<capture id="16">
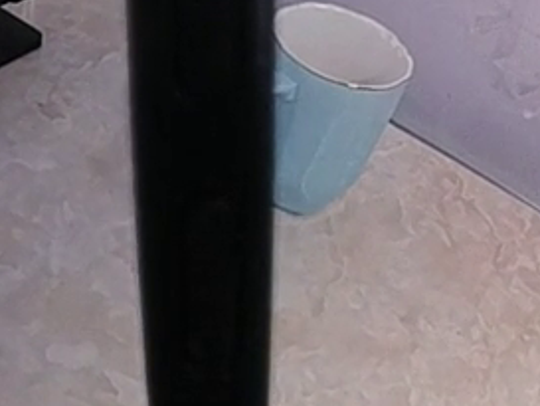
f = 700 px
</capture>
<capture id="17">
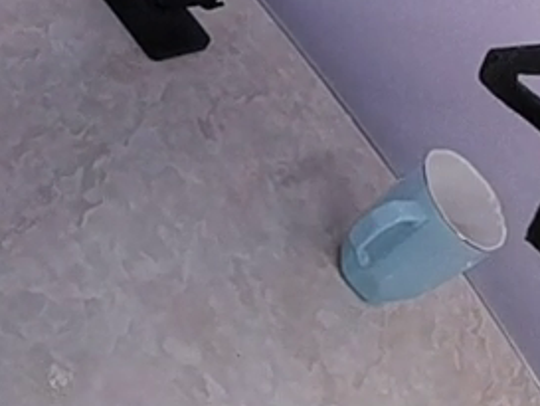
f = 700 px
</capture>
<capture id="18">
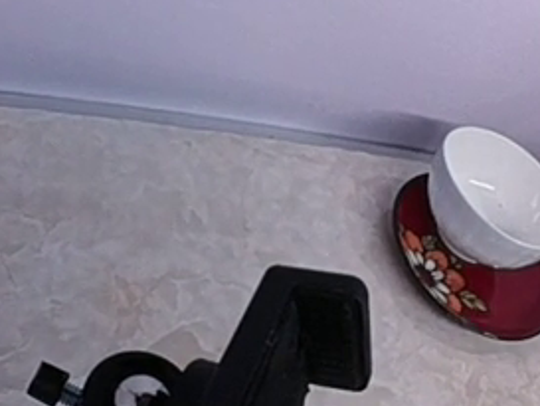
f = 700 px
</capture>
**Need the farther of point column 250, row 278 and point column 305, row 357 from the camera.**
I think point column 250, row 278.

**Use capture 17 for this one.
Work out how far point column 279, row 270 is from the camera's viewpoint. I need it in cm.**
49.5 cm, roughly.

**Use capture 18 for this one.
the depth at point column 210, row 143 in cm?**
Looks like 52.8 cm.

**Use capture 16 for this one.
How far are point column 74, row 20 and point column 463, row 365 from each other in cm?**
Looks like 38.6 cm.

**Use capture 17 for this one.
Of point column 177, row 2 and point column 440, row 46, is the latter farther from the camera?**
yes

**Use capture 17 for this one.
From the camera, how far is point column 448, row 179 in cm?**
Looks like 49.4 cm.

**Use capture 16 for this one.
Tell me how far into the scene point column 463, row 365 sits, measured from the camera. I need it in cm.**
Roughly 39.0 cm.

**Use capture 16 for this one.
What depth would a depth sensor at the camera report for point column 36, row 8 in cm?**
Roughly 53.1 cm.

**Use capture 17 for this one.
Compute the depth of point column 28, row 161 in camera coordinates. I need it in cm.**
Roughly 41.9 cm.

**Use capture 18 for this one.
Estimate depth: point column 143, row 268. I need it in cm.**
Roughly 43.2 cm from the viewpoint.

